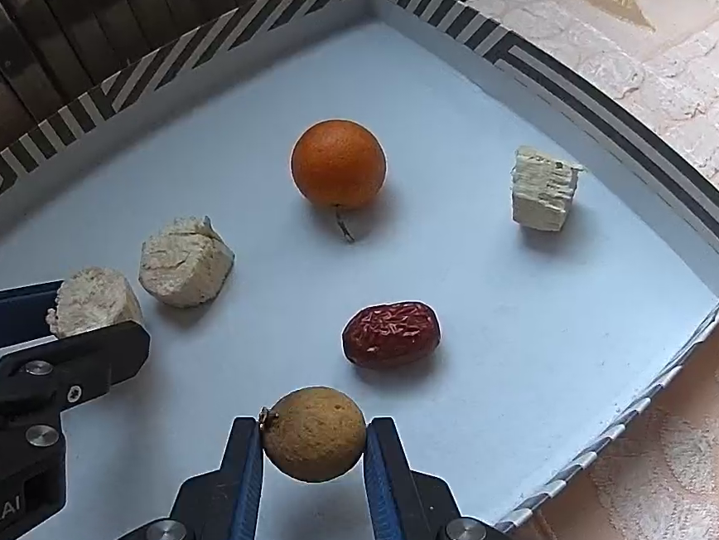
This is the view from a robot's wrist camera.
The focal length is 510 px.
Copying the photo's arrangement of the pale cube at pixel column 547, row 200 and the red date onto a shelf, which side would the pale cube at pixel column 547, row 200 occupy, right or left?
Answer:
Right
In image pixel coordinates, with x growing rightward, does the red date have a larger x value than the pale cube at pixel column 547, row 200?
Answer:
No
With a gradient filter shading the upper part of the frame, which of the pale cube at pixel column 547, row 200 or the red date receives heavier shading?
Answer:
The pale cube
